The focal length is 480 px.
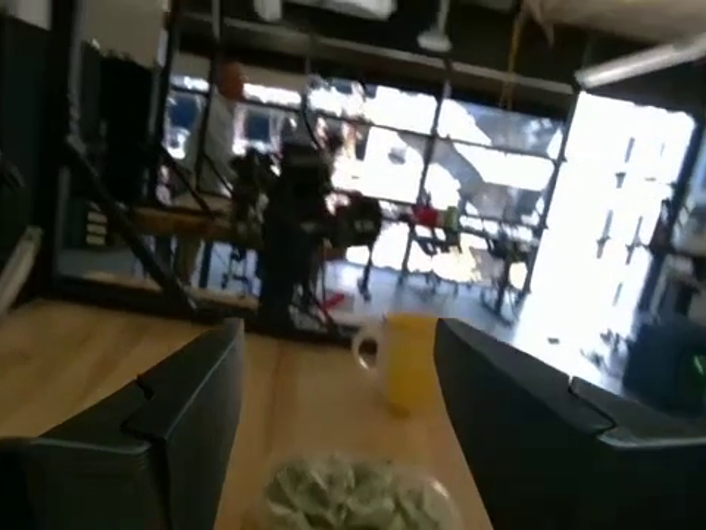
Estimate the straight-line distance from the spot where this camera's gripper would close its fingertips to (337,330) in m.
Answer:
0.662

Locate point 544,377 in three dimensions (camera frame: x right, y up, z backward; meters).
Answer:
(0.031, -0.018, -0.082)

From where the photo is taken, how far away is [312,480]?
13.38 inches

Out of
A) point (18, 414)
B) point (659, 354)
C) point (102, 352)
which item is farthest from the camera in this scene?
point (659, 354)

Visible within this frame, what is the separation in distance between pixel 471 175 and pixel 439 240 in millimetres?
652

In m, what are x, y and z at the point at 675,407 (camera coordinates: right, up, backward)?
(1.999, -0.884, -3.174)

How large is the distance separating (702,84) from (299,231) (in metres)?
5.045

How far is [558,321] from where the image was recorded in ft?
14.375

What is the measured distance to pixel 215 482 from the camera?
82 millimetres

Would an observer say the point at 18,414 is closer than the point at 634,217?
Yes

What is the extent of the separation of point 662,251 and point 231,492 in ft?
14.969

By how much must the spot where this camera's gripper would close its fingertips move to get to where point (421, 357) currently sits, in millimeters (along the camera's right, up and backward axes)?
(77, -88, -455)

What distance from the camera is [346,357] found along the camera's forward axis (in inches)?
28.65

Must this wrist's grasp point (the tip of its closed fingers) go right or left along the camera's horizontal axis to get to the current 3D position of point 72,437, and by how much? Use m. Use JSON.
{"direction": "left", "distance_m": 0.033}

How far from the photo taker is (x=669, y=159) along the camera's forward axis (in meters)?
4.321

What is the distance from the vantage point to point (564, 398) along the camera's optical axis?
2.94 inches

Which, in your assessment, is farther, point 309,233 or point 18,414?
point 309,233

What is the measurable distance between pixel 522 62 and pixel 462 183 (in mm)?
1129

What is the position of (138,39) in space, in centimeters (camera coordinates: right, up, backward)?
(-135.7, 143.4, -290.4)

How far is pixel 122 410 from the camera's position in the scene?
6.2 cm

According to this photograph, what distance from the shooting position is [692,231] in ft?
13.348

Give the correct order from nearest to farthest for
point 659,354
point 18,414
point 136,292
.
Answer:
point 18,414
point 136,292
point 659,354

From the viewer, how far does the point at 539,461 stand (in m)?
0.075

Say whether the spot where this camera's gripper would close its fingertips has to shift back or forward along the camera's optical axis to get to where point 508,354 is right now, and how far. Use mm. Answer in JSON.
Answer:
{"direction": "back", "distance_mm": 18}

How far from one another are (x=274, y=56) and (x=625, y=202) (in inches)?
130.31

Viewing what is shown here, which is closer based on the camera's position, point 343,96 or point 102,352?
point 102,352

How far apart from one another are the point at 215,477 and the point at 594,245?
4976 mm
